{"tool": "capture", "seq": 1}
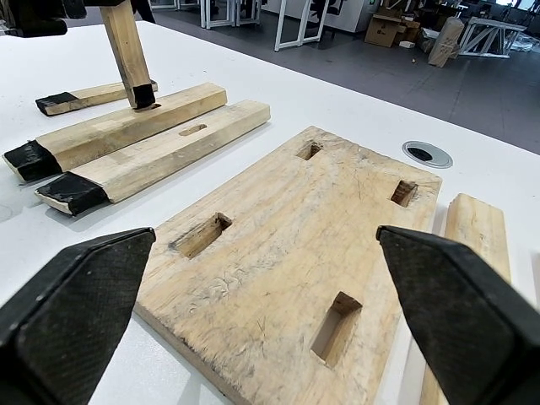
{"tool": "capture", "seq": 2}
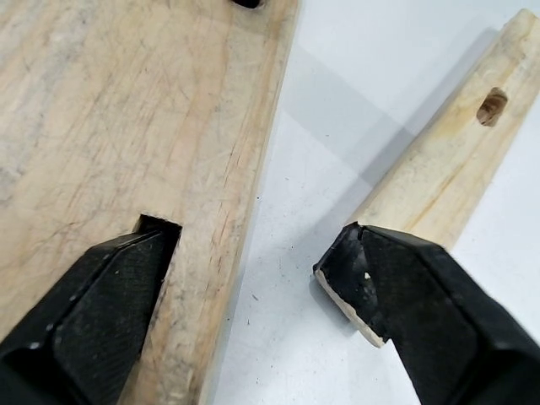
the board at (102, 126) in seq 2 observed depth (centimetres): 9.7
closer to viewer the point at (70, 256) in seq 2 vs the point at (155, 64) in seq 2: point at (70, 256) in seq 2
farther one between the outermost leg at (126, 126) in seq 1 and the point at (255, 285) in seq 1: outermost leg at (126, 126) in seq 1
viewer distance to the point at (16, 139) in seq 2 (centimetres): 9.3
